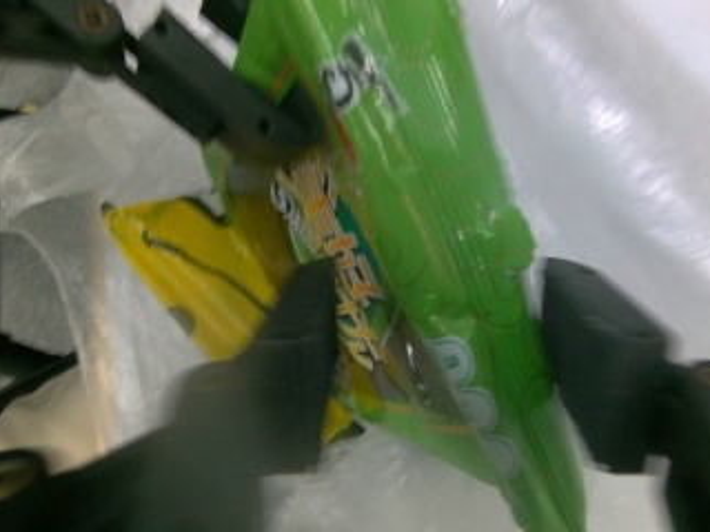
**Which is nearest the camera out of the green snack packet at pixel (404, 142) and the yellow packet at pixel (194, 267)?**
the green snack packet

**Which is nearest the camera out of point (29, 428) and point (535, 213)?**
point (535, 213)

**Which is nearest the camera out of point (21, 289) and point (238, 382)?**
point (238, 382)

**Which is nearest the camera out of point (455, 209) and point (92, 134)?**
point (455, 209)

**So how far is point (92, 134) from the yellow packet at pixel (194, 267)? No need to be exact.**
15 cm

**How far away does point (260, 384) sit from the point where this was shot? No need to be exact.**
7 cm

**Taking depth into account, what's the distance between point (260, 384) and point (455, 209)? No need to be exact.**
4 cm

